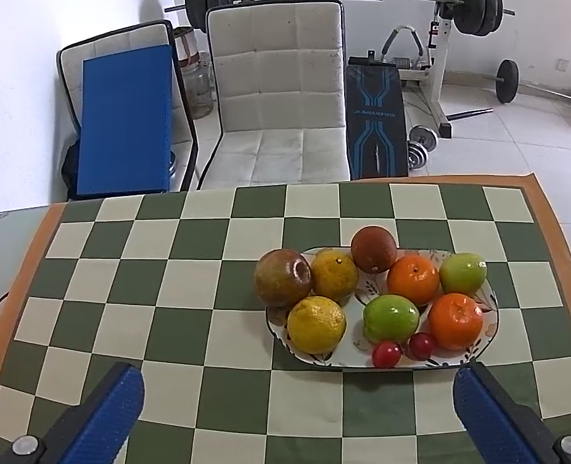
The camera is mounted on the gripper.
<question>Work out how far the dark red fruit @ (373, 249) is from the brown pomegranate @ (282, 278).
Options: 61 mm | 107 mm</question>
<answer>107 mm</answer>
<question>Depth of the lemon @ (316, 324) from the viewer?
Options: 186 mm | 95 mm | 363 mm | 711 mm</question>
<answer>363 mm</answer>
<question>Which one is closer up, the brown pomegranate @ (282, 278) or the padded chair @ (278, 95)?
Options: the brown pomegranate | the padded chair</question>
<answer>the brown pomegranate</answer>
<question>What is the depth value of the oval patterned plate @ (491, 323)?
Options: 241 mm | 384 mm | 151 mm | 95 mm</question>
<answer>384 mm</answer>
<question>distance from camera to the dark red fruit @ (373, 249)?
Options: 860 mm | 412 mm</question>
<answer>412 mm</answer>
<question>How far do you reckon the surface at (2, 184) is from the padded chair @ (278, 95)?
Options: 505 mm | 841 mm</question>
<answer>841 mm</answer>
<question>Which of the surface at (383, 174) and the surface at (95, 416) is at the greater distance from the camera?
Options: the surface at (383, 174) | the surface at (95, 416)</question>
<answer>the surface at (383, 174)</answer>
<question>In this picture, how far from the camera is the surface at (382, 390)?
Options: 373 mm | 196 mm</question>
<answer>373 mm</answer>
